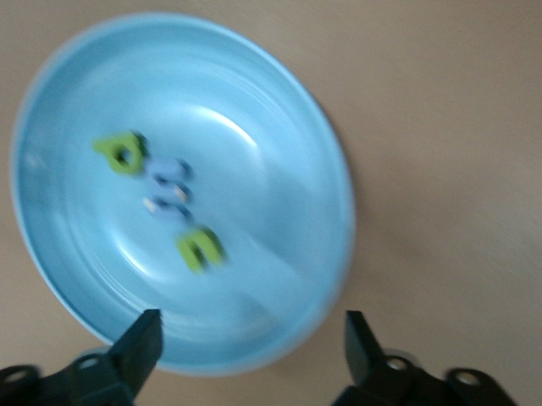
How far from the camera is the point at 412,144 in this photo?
6.55 inches

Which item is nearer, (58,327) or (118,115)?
(118,115)

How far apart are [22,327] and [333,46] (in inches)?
11.59

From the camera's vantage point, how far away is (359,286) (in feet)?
0.623

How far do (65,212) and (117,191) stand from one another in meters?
0.037

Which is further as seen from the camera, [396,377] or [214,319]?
[214,319]

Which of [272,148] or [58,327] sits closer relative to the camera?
[272,148]

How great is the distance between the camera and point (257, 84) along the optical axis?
0.161 metres

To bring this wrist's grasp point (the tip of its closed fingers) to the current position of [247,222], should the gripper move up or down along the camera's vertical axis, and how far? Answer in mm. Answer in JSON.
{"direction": "up", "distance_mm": 53}

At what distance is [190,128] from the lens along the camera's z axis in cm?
18.1

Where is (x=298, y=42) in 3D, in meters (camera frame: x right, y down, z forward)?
(0.013, -0.083, 0.165)

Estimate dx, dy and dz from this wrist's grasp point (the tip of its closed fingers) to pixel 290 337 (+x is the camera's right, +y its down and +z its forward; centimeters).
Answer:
(2.0, 1.1, 1.9)

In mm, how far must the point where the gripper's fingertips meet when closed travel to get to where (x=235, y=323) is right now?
39

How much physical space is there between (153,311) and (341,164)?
0.110 meters

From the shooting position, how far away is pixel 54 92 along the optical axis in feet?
0.584

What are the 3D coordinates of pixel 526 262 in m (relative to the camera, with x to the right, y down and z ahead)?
(0.131, 0.029, 0.169)

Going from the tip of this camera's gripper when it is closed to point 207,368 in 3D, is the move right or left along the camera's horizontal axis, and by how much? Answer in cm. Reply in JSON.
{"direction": "left", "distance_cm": 3.0}

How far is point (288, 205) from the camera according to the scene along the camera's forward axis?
0.178 metres

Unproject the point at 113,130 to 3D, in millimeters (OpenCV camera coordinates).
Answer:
(-93, -44, 189)

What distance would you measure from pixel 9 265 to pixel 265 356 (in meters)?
0.199

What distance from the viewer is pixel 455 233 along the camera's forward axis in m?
0.173

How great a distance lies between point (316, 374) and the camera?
0.209 meters

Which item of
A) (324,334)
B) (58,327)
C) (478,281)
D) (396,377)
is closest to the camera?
(396,377)

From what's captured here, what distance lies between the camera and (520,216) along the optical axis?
164mm

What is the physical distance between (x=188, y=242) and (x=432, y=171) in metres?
0.139

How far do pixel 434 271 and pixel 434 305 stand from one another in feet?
0.070

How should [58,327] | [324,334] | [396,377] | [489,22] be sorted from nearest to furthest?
[396,377] < [489,22] < [324,334] < [58,327]
